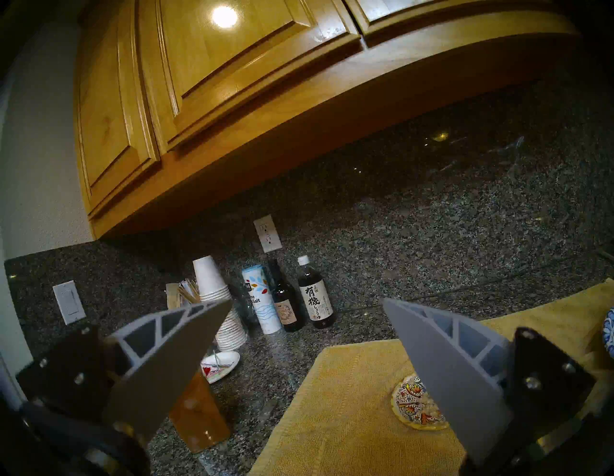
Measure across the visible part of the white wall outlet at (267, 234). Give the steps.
True size ~ 10.9 cm
Endpoints: (261, 217), (273, 250)
Apparent size = sqrt((273 - 261)**2 + (250 - 217)**2) = 35 px
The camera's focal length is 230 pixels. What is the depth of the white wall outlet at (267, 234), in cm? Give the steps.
Distance from the camera = focal length * true size / apparent size = 230 * 10.9 / 35 = 71.6 cm
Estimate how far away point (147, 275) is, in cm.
77.7
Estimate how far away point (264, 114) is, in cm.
38.1
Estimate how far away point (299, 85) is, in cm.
35.2
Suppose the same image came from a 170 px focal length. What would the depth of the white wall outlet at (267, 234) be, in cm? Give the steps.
Distance from the camera = focal length * true size / apparent size = 170 * 10.9 / 35 = 52.9 cm
